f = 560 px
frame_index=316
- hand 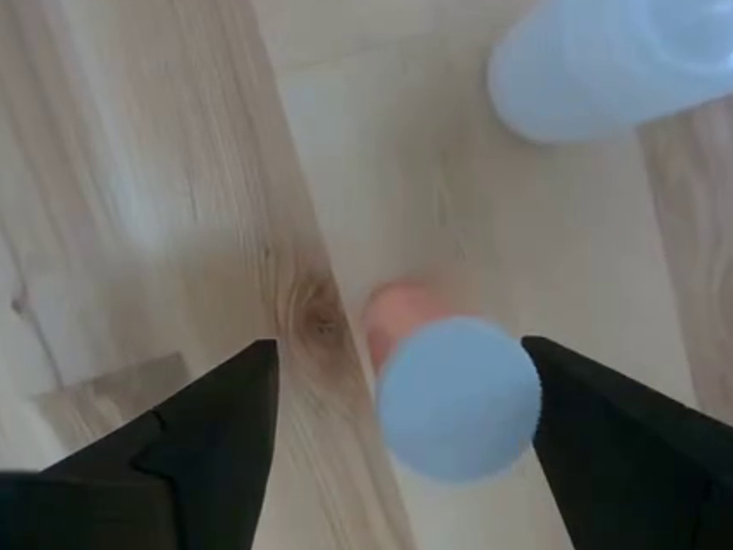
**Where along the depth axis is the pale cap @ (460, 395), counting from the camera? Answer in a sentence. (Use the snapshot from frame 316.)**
The depth of the pale cap @ (460, 395) is 8.8 centimeters.

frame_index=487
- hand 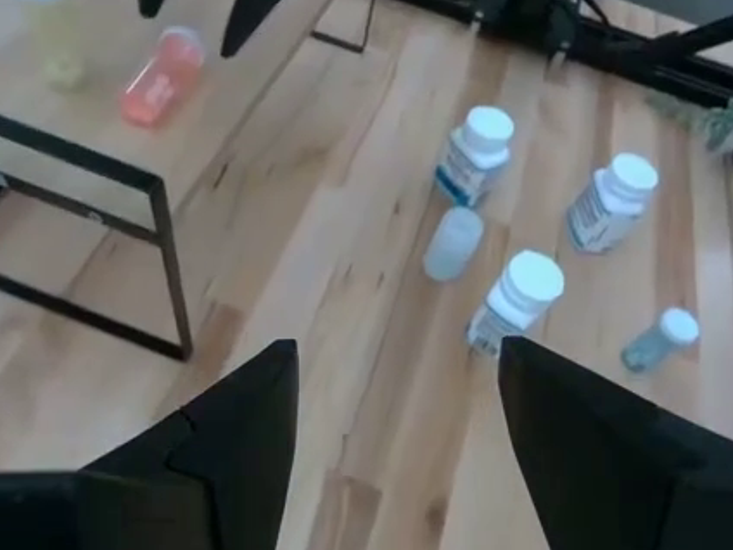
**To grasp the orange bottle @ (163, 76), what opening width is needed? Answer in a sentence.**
A grasp on the orange bottle @ (163, 76) requires a jaw opening of about 2.9 centimeters.

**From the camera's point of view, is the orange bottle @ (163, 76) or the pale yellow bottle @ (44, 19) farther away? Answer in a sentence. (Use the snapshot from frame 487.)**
Of the pale yellow bottle @ (44, 19) and the orange bottle @ (163, 76), the more remote from the camera is the orange bottle.

